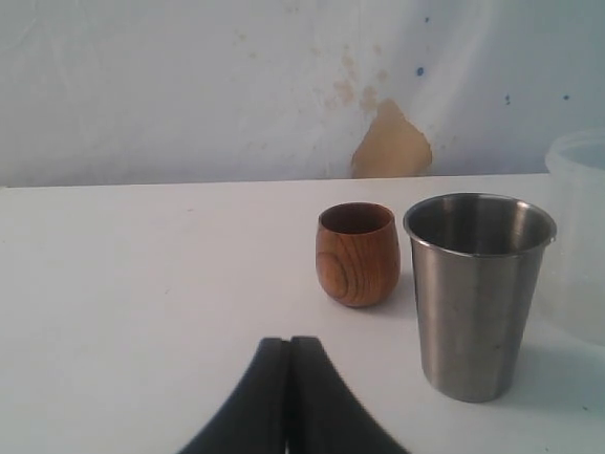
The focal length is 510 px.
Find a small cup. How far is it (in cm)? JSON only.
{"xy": [358, 257], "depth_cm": 40.4}
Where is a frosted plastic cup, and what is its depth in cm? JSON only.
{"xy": [579, 272], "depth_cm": 36.9}
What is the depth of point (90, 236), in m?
0.62
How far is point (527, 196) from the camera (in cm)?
64.1
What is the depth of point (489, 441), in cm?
31.6
